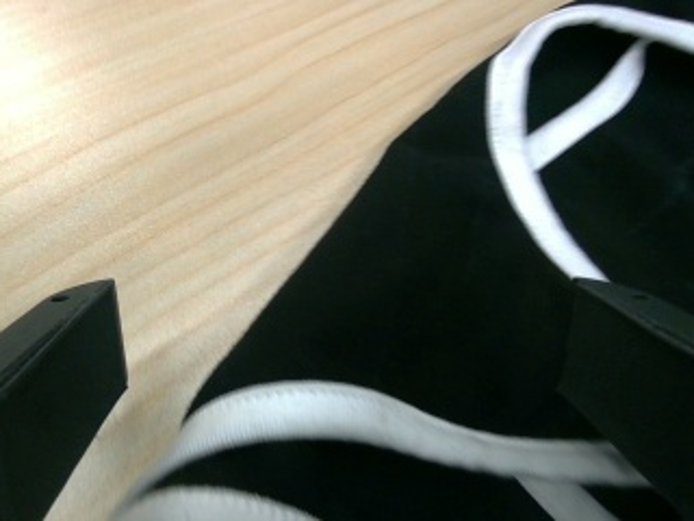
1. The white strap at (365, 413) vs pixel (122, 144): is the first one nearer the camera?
yes
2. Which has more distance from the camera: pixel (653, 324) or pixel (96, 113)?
pixel (96, 113)
